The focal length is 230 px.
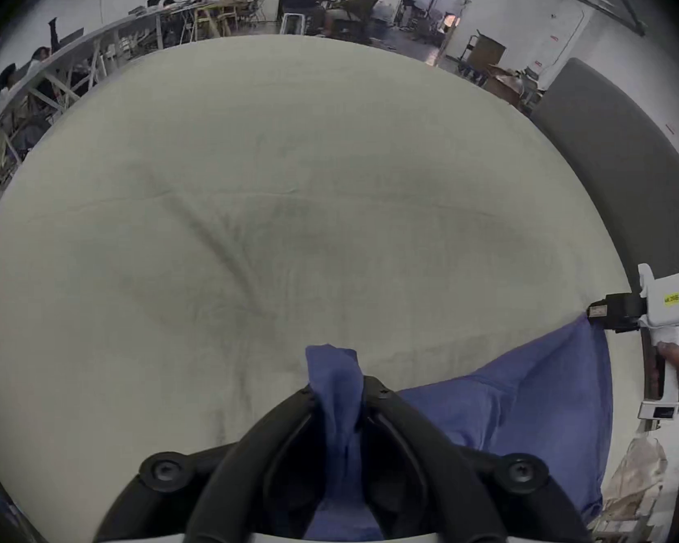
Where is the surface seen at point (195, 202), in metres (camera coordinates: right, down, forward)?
(-0.135, -0.066, 0.186)

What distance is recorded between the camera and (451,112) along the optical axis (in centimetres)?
39.0

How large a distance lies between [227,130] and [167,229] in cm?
14.4

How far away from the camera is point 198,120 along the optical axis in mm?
231

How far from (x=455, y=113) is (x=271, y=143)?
41.7 centimetres

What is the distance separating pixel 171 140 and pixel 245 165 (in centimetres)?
12.7

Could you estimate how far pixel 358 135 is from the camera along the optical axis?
10.22 inches

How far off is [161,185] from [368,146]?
24.0cm

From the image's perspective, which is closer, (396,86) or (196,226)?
(196,226)

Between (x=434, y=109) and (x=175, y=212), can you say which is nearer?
(x=175, y=212)

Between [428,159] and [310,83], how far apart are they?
0.828ft

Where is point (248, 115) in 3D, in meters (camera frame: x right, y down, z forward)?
(-0.119, -0.205, 0.246)

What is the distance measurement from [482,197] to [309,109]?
10.39 inches

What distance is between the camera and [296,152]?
229mm

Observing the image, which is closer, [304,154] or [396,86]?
[304,154]

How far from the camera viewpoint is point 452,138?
32.2cm

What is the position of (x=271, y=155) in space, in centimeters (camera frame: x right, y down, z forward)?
(-7.2, -12.5, 22.3)

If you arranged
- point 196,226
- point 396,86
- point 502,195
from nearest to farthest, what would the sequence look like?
point 196,226
point 502,195
point 396,86

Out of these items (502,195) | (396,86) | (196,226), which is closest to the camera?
(196,226)

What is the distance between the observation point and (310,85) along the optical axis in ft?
1.028

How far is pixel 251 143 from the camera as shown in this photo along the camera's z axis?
0.226 meters

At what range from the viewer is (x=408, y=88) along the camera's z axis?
1.313 feet

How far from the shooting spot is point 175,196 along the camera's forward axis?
0.610 feet
